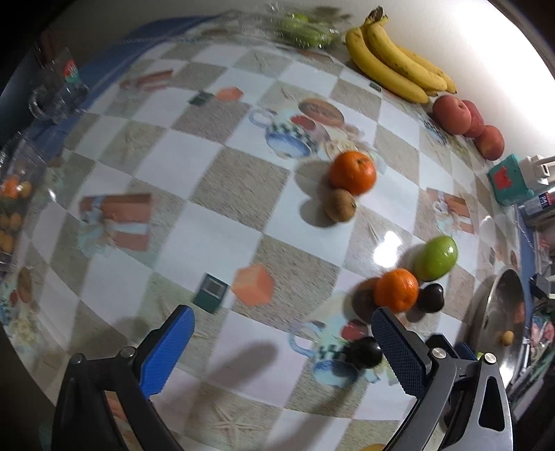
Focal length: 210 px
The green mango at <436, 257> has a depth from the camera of 14.8 cm.
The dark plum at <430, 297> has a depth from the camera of 15.2 cm.
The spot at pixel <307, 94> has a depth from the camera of 20.3 cm.
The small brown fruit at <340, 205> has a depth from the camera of 15.2 cm.
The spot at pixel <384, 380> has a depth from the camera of 14.7 cm.
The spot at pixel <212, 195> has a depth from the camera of 16.1 cm.
